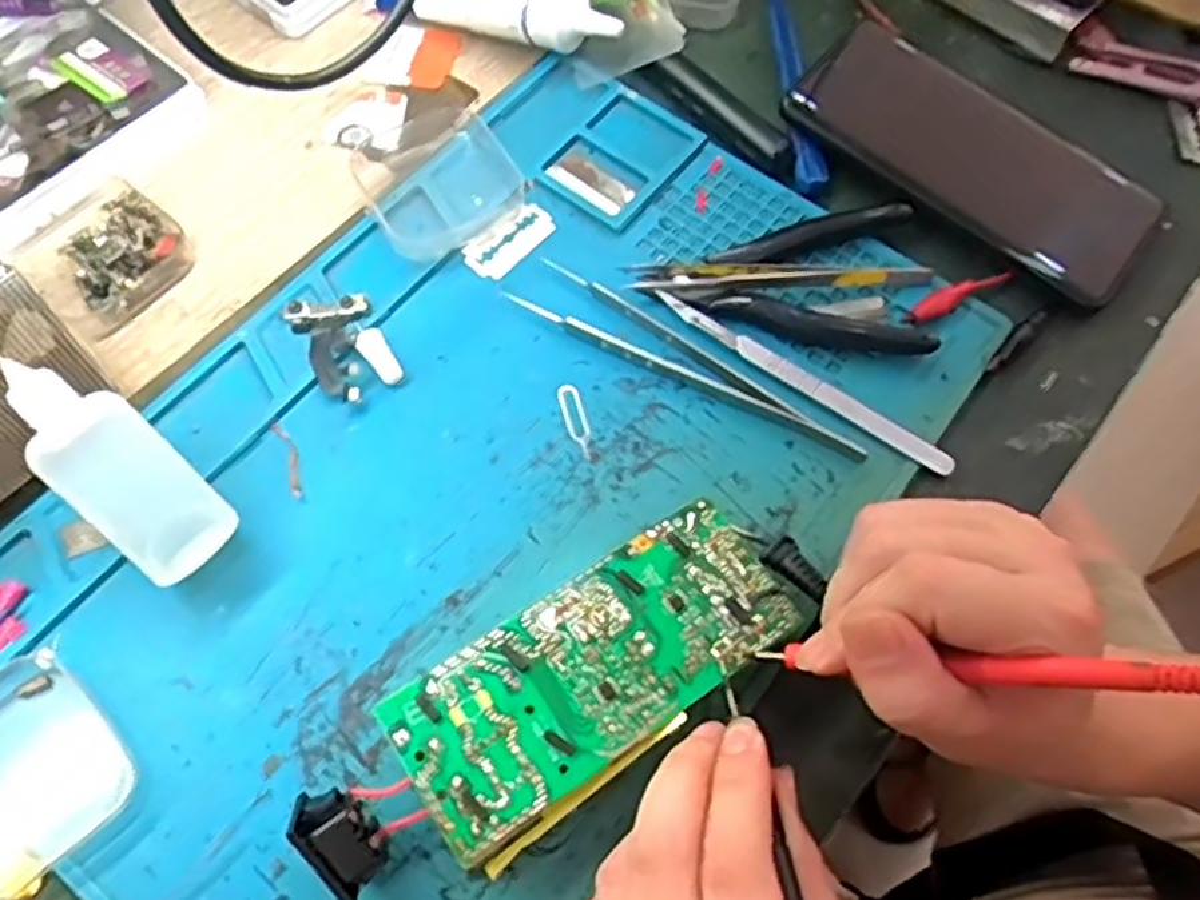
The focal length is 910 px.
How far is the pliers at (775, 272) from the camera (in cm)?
38.1
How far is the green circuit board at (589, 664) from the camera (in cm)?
30.8
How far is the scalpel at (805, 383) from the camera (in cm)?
36.5
